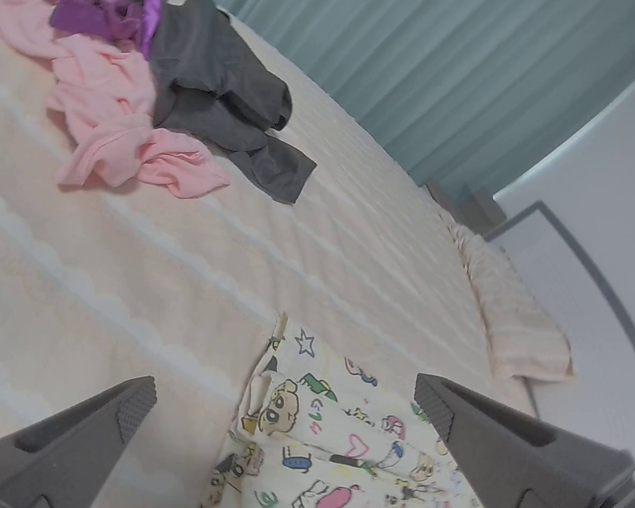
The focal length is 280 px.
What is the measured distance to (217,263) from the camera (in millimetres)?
235

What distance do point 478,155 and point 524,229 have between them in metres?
0.507

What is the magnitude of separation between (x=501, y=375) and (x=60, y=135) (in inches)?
38.81

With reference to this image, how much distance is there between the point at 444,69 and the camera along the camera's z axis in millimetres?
1215

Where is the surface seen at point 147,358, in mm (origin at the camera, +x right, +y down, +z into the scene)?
(-105, 68, 152)

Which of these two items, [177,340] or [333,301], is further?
[333,301]

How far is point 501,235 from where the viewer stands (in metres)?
1.373

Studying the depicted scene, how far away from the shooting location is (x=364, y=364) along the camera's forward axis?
0.304m

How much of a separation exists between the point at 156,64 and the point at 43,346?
27.9cm

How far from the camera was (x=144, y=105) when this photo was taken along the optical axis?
20.5 cm

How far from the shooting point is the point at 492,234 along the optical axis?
1.422 metres

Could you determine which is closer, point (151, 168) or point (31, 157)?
point (31, 157)

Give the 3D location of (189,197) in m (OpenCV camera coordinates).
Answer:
(-0.122, -0.054, 0.250)

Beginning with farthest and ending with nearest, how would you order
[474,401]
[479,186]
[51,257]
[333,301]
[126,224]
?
[479,186] > [333,301] > [126,224] > [51,257] > [474,401]

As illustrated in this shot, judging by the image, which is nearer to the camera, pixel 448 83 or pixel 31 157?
pixel 31 157

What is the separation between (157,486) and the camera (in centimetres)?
11.5

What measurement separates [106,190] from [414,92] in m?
1.531

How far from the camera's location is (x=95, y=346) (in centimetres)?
13.2

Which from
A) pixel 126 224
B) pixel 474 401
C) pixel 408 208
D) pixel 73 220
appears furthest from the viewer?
pixel 408 208

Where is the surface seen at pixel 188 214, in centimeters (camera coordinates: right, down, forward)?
(-11.8, -3.6, 24.0)

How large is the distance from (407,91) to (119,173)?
1.510 m

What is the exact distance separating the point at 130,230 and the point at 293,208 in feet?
0.717

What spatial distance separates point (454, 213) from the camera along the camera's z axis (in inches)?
61.32
